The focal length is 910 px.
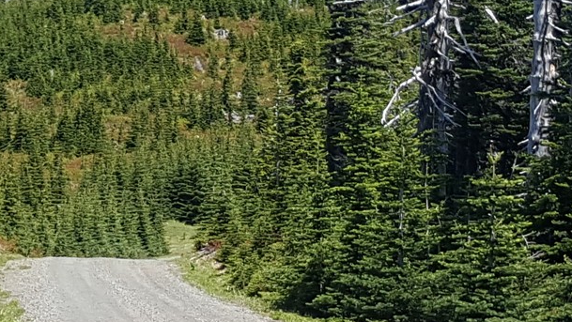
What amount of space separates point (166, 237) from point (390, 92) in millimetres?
30891

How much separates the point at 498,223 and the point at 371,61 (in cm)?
1846

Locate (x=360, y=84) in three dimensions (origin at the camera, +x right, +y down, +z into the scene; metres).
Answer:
(2.68, -2.80, 34.95)

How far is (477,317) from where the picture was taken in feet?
66.5

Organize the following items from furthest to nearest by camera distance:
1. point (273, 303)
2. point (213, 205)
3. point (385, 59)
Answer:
point (213, 205) > point (385, 59) > point (273, 303)

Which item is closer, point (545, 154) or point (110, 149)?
point (545, 154)

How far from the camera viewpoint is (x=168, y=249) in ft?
189

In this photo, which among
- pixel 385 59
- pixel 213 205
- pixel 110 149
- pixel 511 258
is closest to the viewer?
pixel 511 258

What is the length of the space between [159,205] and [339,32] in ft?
93.5

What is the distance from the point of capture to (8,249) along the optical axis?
149 ft

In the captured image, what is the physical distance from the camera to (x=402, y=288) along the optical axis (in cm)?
2126

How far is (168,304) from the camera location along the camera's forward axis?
84.0 feet

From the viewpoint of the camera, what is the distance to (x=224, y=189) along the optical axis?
51.7 meters

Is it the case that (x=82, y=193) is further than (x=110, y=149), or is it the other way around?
(x=110, y=149)

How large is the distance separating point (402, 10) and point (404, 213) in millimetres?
5579

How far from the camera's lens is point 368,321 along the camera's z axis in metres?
22.6

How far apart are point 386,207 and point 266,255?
10408 mm

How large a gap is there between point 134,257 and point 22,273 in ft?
68.3

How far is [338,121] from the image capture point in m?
38.1

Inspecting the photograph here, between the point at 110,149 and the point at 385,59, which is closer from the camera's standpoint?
the point at 385,59

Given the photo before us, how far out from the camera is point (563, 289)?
1718cm

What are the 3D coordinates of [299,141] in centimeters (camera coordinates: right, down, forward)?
(54, -87, 4179)

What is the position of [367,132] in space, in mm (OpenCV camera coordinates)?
(2103, -724, 24737)
